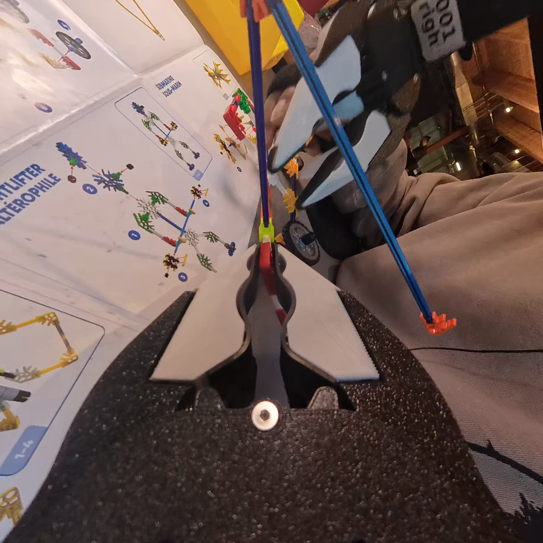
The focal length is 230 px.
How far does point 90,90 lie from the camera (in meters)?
0.155

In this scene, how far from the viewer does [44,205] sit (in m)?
0.113

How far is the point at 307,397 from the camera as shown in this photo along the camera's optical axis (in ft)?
0.245

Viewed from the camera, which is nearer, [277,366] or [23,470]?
[23,470]

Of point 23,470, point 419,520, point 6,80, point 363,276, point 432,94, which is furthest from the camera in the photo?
point 432,94

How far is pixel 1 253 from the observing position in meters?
0.096

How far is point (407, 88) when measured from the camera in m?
0.175

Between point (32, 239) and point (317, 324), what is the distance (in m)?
0.132

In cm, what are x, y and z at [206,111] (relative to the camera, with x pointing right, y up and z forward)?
(-7.2, 17.7, 25.2)

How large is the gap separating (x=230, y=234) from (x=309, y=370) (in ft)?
0.529

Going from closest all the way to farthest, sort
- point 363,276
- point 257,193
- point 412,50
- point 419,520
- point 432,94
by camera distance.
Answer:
1. point 419,520
2. point 412,50
3. point 257,193
4. point 363,276
5. point 432,94

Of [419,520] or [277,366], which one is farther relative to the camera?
[277,366]

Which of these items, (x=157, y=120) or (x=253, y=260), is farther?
(x=157, y=120)

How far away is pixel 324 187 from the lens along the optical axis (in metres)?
0.151

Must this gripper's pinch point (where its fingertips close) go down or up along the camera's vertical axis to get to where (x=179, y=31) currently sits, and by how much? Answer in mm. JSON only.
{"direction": "up", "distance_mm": 269}

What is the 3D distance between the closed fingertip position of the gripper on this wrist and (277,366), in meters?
0.101

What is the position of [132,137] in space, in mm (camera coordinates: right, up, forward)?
(-102, 98, 167)

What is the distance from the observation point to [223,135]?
26.0 centimetres

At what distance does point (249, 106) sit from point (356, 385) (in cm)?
40.0

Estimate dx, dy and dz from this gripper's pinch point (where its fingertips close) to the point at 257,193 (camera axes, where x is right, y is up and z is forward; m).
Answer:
(-0.017, 0.077, 0.115)

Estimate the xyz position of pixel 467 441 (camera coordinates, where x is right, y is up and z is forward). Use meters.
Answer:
(0.139, -0.120, 0.161)

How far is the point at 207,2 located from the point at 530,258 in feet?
1.590

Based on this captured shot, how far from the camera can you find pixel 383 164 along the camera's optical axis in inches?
11.30

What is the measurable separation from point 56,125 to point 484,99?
289.87 inches

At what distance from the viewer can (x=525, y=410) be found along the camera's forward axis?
15.5 cm

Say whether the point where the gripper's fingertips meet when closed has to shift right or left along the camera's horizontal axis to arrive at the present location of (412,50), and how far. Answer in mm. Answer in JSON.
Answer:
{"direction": "right", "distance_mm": 107}
